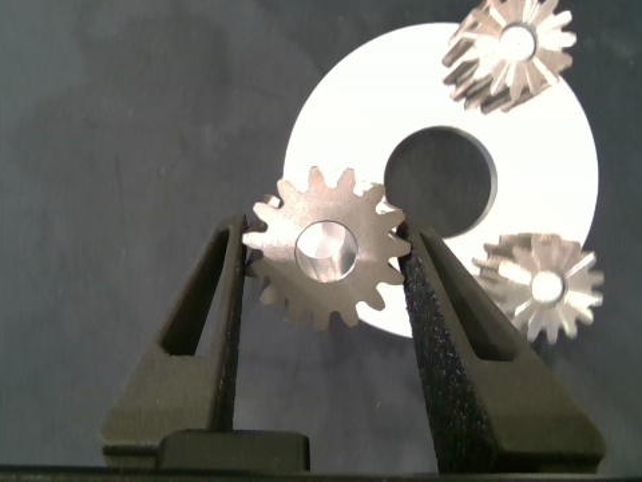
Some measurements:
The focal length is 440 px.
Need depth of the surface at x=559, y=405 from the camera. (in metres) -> 0.072 m
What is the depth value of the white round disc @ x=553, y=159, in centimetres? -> 19.9 cm
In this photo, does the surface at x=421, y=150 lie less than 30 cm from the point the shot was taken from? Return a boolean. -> true
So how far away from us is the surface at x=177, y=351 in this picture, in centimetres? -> 8.0 cm
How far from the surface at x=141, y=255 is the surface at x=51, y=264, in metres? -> 0.043 m
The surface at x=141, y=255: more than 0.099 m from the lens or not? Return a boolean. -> true
